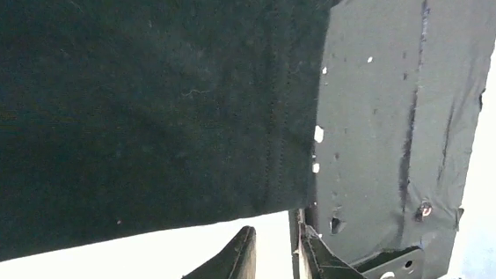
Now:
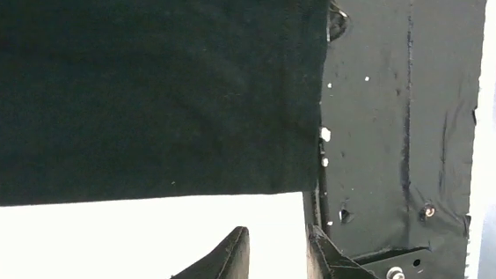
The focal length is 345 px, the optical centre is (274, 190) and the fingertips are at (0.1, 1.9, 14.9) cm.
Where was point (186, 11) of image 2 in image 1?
out of view
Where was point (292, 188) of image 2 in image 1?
[279, 208]
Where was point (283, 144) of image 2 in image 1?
[269, 155]
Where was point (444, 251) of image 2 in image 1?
[434, 247]
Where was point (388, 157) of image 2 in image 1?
[387, 154]
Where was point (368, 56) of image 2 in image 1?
[374, 30]
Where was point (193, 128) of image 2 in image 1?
[142, 145]
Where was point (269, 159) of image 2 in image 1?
[251, 175]
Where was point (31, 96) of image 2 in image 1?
out of view
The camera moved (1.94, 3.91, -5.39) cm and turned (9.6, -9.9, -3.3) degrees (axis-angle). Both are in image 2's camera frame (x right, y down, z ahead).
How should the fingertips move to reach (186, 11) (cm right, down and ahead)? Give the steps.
Same point in image 1: out of view, so can't triangulate
Depth ≈ 18.1 cm
Right of the camera = (x - centre x) * depth / focal length = (186 - 274) * 18.1 / 345 = -4.6 cm
Down from the camera = (y - centre y) * depth / focal length = (11 - 190) * 18.1 / 345 = -9.4 cm
Offset = (right, down, depth) - fingertips = (-4.6, -9.4, 18.1) - (0.1, 1.9, 14.9) = (-4.7, -11.3, 3.2) cm
Would closing now pinch that exact spot? no
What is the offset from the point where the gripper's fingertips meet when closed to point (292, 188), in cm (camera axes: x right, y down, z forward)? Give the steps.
Same point in image 1: (279, 208)
Lens distortion: small
Without the rotation = (279, 208) rotated by (-9.6, 9.9, 3.3) degrees = (338, 270)
Disparity in y = 270 - 188 = 82 px
Pixels from centre = 270 - 190 = 80 px
Depth = (focal length * move down - pixels from centre * move ahead) / disparity = (345 * 3.91 - 80 * (-5.39)) / 82 = (1348.95 - (-431.2)) / 82 = 1780.15 / 82 = 21.7 cm
Right of the camera = (x - centre x) * depth / focal length = (292 - 274) * 21.7 / 345 = 1.1 cm
Down from the camera = (y - centre y) * depth / focal length = (188 - 190) * 21.7 / 345 = -0.1 cm
Offset = (right, down, depth) - fingertips = (1.1, -0.1, 21.7) - (0.1, 1.9, 14.9) = (1.0, -2.0, 6.8) cm
Would closing now pinch that exact spot? no
